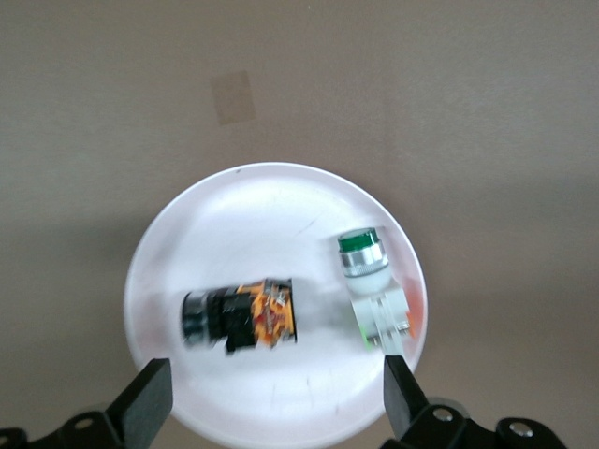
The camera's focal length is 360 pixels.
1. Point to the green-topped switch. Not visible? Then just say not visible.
(364, 255)
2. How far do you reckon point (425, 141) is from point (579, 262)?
around 13.0 cm
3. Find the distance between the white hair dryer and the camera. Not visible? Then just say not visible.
not visible
